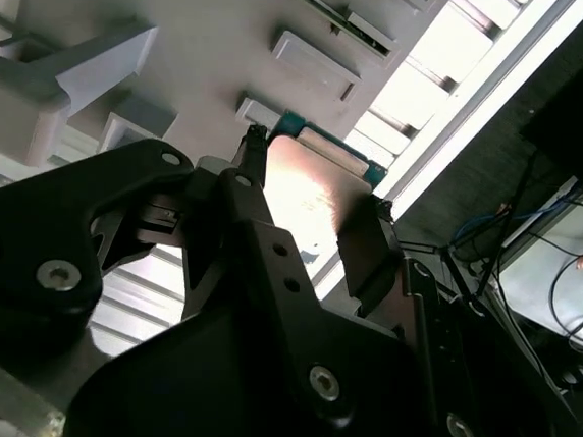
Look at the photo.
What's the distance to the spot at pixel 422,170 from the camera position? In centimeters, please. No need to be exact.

31 cm

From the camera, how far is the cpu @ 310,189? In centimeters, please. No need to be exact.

15 cm

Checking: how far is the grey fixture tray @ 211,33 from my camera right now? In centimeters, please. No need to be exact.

25 cm

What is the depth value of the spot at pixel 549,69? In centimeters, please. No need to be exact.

108 cm

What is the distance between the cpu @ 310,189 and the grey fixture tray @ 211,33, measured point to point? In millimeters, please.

155 mm

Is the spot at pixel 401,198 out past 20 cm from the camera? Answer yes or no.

Yes

